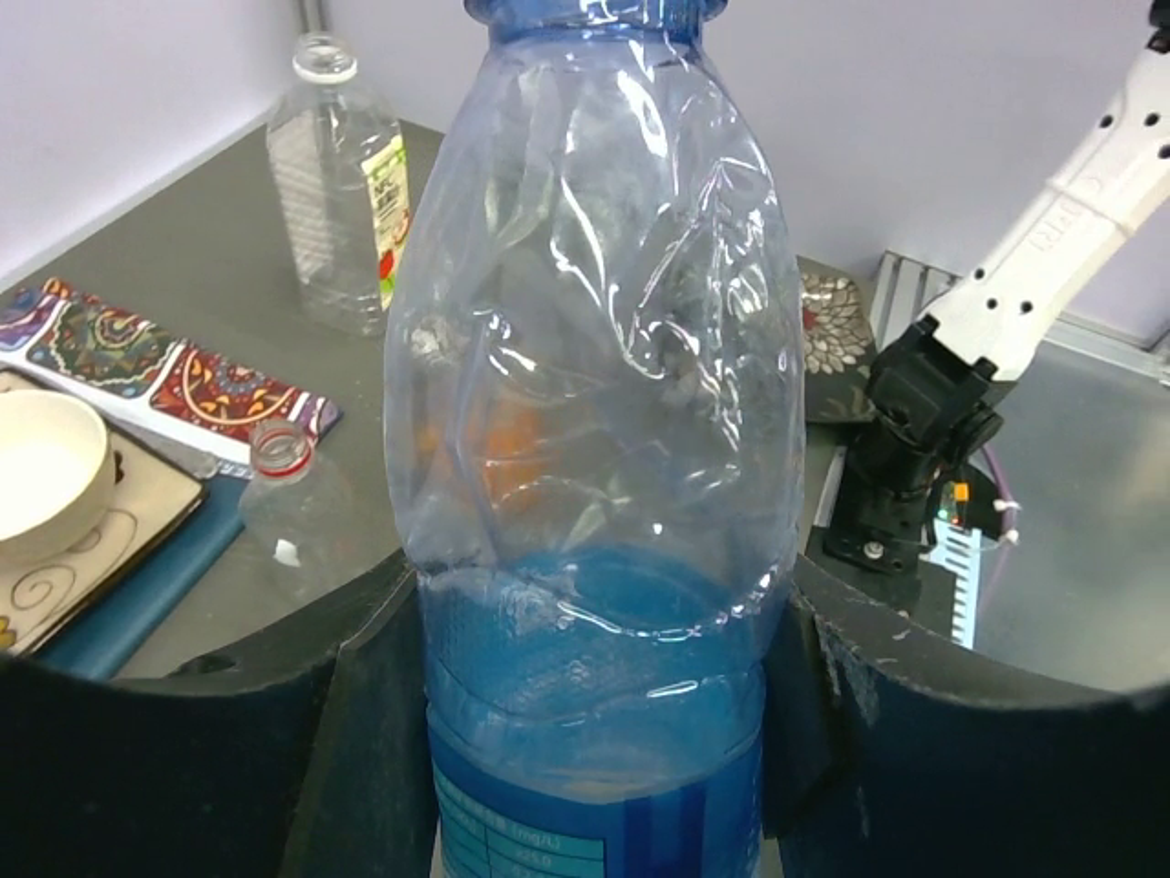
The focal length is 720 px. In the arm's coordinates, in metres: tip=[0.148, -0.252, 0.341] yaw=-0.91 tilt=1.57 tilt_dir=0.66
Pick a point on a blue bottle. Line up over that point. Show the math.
Blue bottle: pixel (595, 430)
Where the gripper would land: (599, 532)
Gap right in the picture ≈ -0.006 m
Gap up in the picture ≈ -0.027 m, after correcting for the viewing angle (in raw pixels, the point is above the landing spot)
Picture right, in the arm's axes = (cos(yaw), sin(yaw)) = (cos(-0.91), sin(-0.91)) = (0.614, -0.790)
Picture up, in the arm's axes = (-sin(yaw), cos(yaw)) = (0.790, 0.614)
Move = gap right × picture right + gap up × picture up = -0.006 × (0.614, -0.790) + (-0.027) × (0.790, 0.614) = (-0.025, -0.012) m
Goal = tip + move = (0.148, -0.252) + (-0.025, -0.012) = (0.123, -0.264) m
Distance to move = √((-0.025)² + (-0.012)²) = 0.028 m
Lined up before moving (within 0.02 m)? 0.028 ≥ 0.02, so no
